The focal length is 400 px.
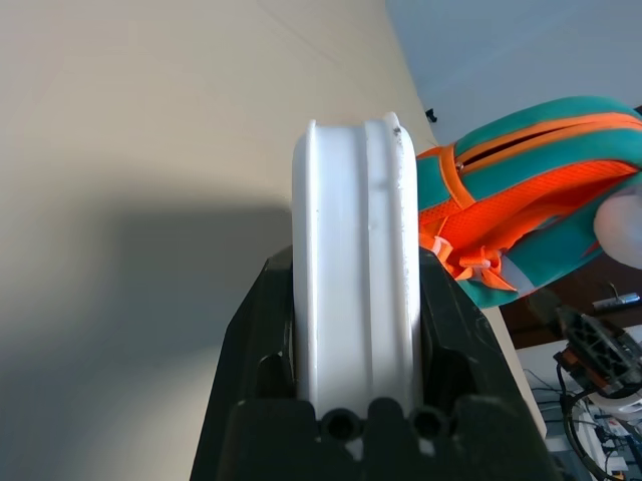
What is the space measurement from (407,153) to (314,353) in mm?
50

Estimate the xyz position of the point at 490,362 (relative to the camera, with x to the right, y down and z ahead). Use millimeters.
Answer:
(31, 22, 73)

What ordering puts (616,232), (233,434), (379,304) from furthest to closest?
(616,232)
(379,304)
(233,434)

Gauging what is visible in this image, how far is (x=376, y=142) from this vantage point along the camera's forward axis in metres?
0.093

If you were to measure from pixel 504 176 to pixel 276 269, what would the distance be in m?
0.279

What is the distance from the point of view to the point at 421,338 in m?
0.087

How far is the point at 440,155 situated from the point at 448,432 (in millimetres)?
310

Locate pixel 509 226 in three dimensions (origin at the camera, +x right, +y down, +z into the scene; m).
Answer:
(0.167, -0.015, 0.357)

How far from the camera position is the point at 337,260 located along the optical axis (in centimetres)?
8.7

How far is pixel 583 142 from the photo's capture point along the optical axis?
0.303 meters

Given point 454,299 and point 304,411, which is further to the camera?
point 454,299

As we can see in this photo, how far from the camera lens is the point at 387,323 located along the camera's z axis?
0.084m

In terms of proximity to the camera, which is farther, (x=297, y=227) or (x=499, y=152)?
(x=499, y=152)

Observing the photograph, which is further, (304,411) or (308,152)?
(308,152)

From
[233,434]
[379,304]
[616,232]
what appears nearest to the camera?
[233,434]

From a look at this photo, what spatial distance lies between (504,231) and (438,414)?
333 millimetres

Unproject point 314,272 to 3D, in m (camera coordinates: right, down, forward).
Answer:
(-0.002, 0.006, 0.087)

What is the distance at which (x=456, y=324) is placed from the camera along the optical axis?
0.083 meters

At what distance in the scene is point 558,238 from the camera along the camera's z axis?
35.0 centimetres

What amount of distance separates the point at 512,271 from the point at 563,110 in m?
0.146

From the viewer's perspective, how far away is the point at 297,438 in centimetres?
6.0

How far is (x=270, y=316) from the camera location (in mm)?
86

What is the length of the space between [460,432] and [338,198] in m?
0.052
